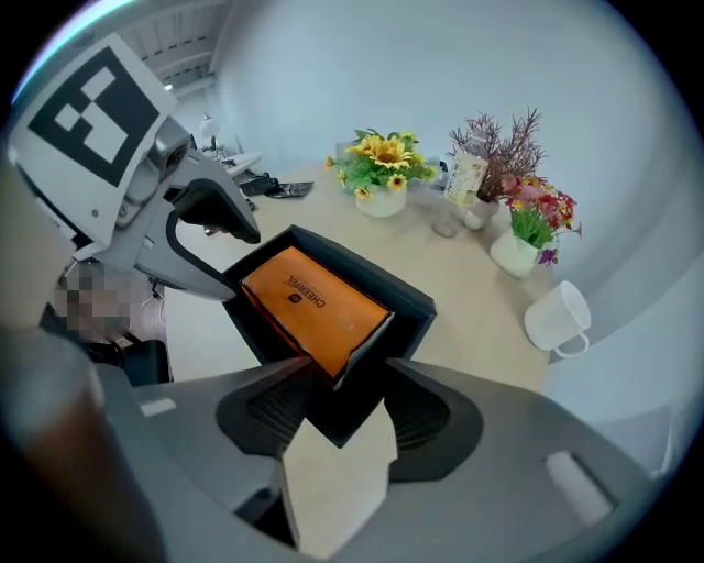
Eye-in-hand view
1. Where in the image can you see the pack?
(312, 304)
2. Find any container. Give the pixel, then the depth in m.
(385, 279), 0.16 metres
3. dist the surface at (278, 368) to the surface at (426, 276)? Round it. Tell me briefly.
About 0.27 metres.
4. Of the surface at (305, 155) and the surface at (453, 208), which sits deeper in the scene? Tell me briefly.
the surface at (305, 155)
